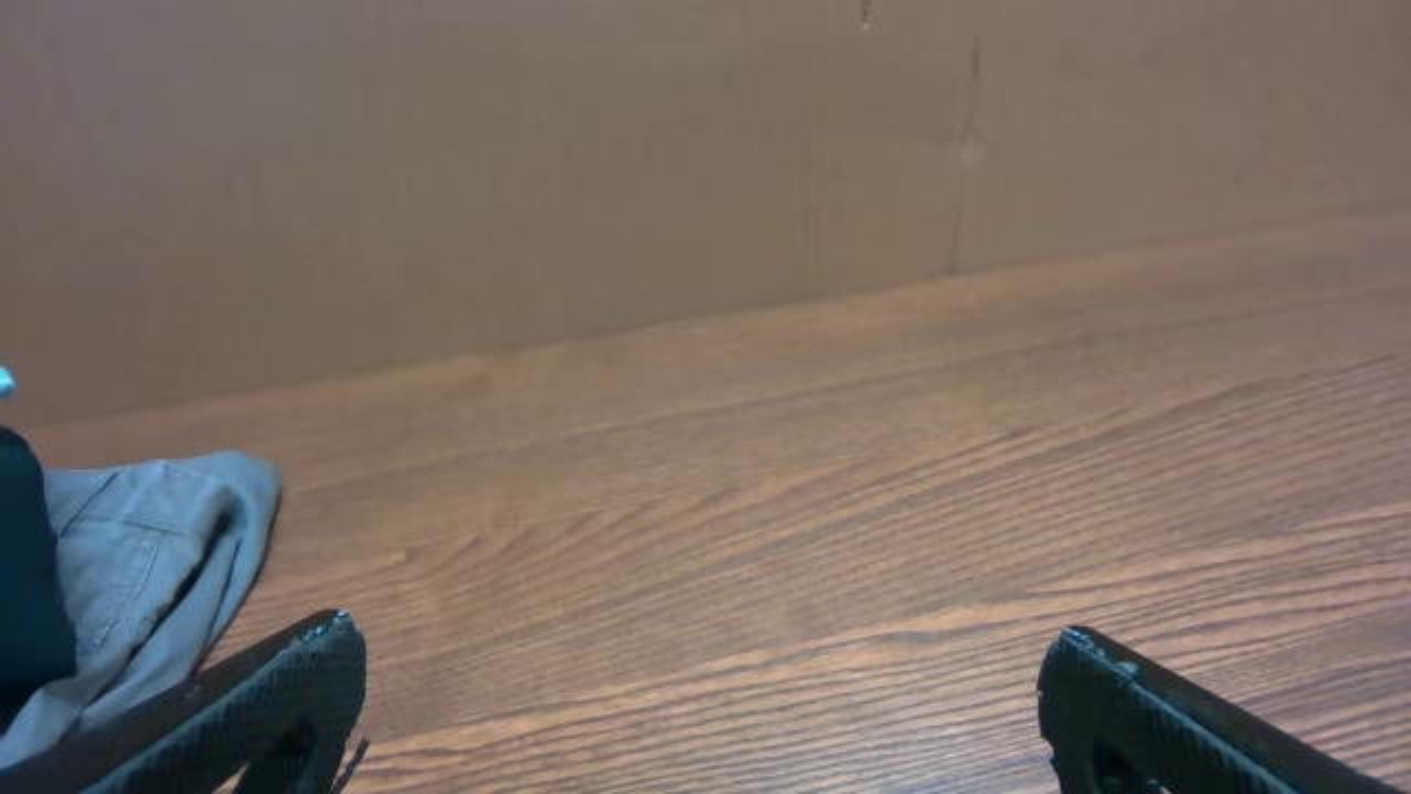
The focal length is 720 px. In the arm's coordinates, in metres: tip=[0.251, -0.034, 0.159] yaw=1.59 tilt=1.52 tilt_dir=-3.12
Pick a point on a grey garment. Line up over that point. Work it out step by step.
Grey garment: at (144, 561)
Going straight down, the gripper lands: below the picture
Offset right in the picture ≈ -0.276 m
Offset up in the picture ≈ 0.186 m
Picture right, in the arm's axes = (cos(yaw), sin(yaw)) = (cos(1.59), sin(1.59)) = (-0.019, 1.000)
Picture up, in the arm's axes = (-sin(yaw), cos(yaw)) = (-1.000, -0.019)
Move = offset right × picture right + offset up × picture up = -0.276 × (-0.019, 1.000) + 0.186 × (-1.000, -0.019) = (-0.181, -0.280) m
Goal = tip + move = (0.251, -0.034) + (-0.181, -0.280) = (0.070, -0.314) m
Length of the move = √((-0.181)² + (-0.280)²) = 0.333 m
Lined up before moving (within 0.02 m)? 0.333 ≥ 0.02, so no
